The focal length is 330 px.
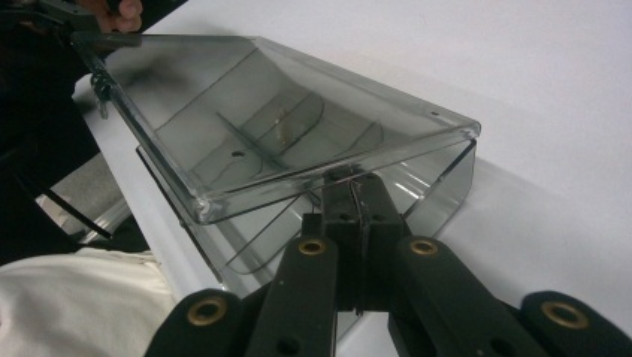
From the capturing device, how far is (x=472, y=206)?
167mm

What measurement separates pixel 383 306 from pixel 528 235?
0.108m

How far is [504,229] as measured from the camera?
0.511 feet

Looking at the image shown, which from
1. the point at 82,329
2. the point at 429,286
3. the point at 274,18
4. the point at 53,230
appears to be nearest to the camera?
the point at 429,286

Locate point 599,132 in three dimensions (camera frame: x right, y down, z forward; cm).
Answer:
(14.7, -2.4, 16.7)

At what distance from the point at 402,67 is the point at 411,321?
21.7 cm

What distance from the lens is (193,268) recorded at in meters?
0.206

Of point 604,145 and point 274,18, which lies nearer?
point 604,145

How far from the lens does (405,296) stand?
69 millimetres

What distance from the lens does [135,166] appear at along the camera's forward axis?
0.962ft

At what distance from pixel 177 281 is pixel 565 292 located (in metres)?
0.205

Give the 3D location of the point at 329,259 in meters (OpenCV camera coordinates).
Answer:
(0.003, 0.017, 0.068)

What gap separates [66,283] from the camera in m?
0.243

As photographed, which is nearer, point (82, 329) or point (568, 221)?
point (568, 221)

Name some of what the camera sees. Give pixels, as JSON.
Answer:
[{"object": "smoky clear plastic lid", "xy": [247, 112]}]

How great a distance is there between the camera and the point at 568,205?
15.2 centimetres

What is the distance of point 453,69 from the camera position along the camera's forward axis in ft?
0.748

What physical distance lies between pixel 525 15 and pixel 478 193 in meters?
0.157
